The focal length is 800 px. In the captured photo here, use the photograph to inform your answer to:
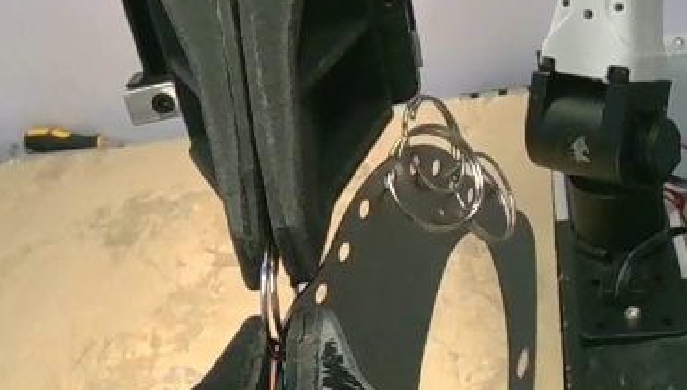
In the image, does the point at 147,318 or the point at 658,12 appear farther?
the point at 147,318

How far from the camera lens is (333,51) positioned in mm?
171

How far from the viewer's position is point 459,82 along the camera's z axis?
856mm

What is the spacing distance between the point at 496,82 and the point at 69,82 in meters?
0.501

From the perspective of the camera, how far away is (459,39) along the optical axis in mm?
828

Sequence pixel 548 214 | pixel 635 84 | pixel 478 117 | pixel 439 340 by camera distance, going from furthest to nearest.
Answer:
pixel 478 117, pixel 548 214, pixel 439 340, pixel 635 84

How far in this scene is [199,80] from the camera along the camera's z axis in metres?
0.148

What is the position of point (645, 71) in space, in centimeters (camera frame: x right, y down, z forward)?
(18.0, -7.4, 47.5)

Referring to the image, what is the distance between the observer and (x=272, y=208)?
0.464 feet

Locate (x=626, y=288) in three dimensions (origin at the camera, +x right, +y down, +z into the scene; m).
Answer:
(0.189, 0.063, 0.534)

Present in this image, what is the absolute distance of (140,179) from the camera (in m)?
0.849

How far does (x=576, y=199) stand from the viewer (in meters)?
0.546

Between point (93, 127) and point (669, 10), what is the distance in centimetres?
66.8

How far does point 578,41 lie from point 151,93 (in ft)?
1.126

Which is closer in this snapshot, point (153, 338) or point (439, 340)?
point (439, 340)

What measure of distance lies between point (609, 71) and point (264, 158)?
37.8cm

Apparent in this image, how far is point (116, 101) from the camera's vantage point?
95.7cm

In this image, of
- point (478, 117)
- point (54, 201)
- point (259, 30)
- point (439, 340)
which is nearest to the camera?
point (259, 30)

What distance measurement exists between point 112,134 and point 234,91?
0.886 metres

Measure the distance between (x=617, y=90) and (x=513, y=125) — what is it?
283 millimetres

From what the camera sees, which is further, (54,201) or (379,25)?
(54,201)

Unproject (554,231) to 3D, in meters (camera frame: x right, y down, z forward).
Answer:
(0.163, 0.028, 0.618)

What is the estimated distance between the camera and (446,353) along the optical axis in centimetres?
55.1
